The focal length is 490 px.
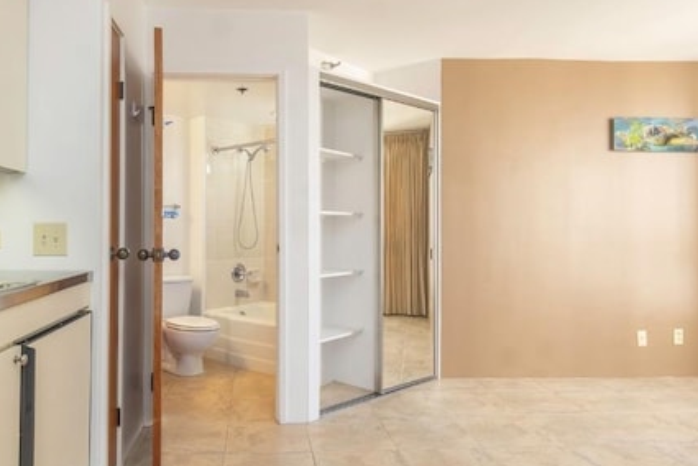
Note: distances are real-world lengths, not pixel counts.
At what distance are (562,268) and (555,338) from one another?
53cm

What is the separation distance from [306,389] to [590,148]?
9.15 feet

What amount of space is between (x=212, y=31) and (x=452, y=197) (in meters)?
2.07

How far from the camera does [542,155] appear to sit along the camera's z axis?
3.89m

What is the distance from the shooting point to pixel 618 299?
3.99 meters

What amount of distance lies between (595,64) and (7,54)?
12.8 feet

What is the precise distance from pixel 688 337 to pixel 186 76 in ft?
13.4

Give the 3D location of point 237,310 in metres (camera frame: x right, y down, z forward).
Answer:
(-1.03, 0.71, 4.38)

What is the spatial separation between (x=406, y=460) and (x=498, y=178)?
222 cm

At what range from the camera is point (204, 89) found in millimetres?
4073

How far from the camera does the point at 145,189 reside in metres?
2.65

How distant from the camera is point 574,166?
3934 mm

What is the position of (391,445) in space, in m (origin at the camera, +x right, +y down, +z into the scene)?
(0.20, 1.09, 2.58)

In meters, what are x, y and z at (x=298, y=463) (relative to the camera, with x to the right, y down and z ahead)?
(-0.25, 1.08, 2.32)

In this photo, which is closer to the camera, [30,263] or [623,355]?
[30,263]

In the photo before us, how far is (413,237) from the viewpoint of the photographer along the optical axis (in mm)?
3625

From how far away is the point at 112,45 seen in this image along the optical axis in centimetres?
198

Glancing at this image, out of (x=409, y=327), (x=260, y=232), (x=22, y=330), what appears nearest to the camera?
(x=22, y=330)

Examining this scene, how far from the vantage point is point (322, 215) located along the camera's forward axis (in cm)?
320

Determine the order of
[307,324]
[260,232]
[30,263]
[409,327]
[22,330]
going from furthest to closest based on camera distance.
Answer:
1. [260,232]
2. [409,327]
3. [307,324]
4. [30,263]
5. [22,330]

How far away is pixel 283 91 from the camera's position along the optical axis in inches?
109

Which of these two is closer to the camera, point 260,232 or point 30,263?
point 30,263

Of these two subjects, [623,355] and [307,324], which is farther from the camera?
[623,355]
